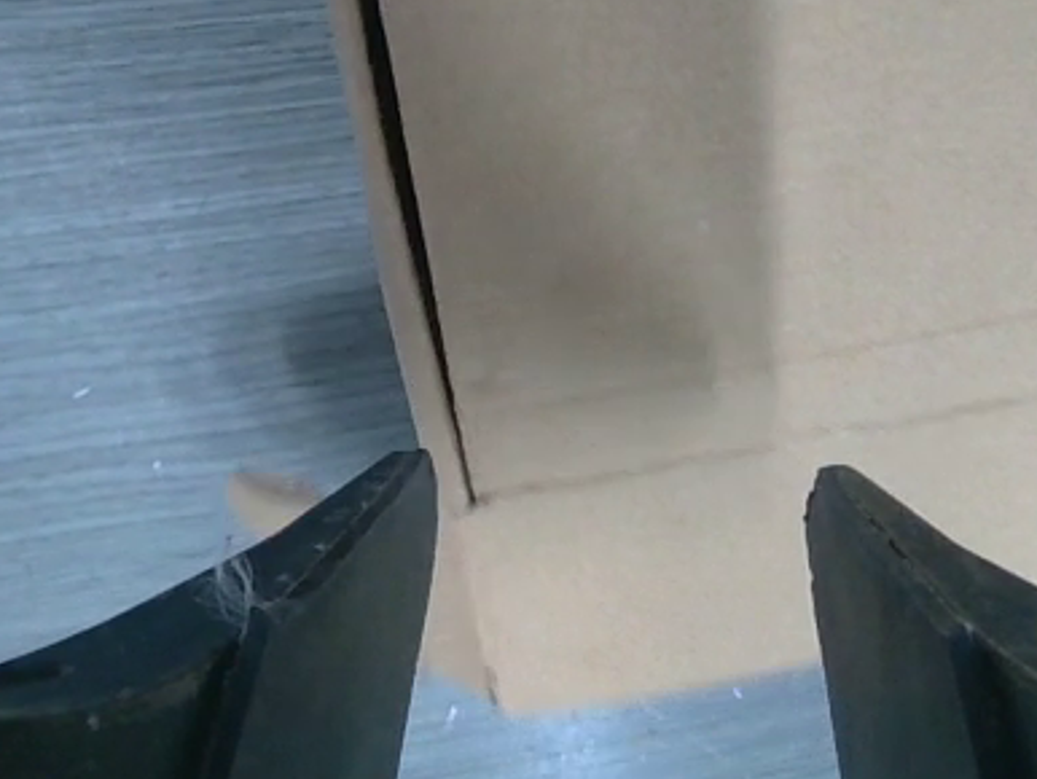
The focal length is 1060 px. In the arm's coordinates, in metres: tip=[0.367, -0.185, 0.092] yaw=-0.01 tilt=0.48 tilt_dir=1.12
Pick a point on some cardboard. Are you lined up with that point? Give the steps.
Cardboard: pixel (957, 100)
Spot straight below the gripper: (588, 408)
Gap right in the image ≈ 0.055 m
Gap up in the image ≈ 0.047 m
Image right, in the arm's axes = (cos(yaw), sin(yaw)) = (cos(-0.01), sin(-0.01)) = (1.000, -0.010)
Image up, in the arm's axes = (-sin(yaw), cos(yaw)) = (0.010, 1.000)
Move = gap right × image right + gap up × image up = 0.055 × (1.000, -0.010) + 0.047 × (0.010, 1.000) = (0.055, 0.046) m
Goal = tip + move = (0.367, -0.185) + (0.055, 0.046) = (0.422, -0.139) m
Distance to move = √(0.055² + 0.046²) = 0.072 m
Lined up (within 0.02 m)? 0.072 ≥ 0.02, so no
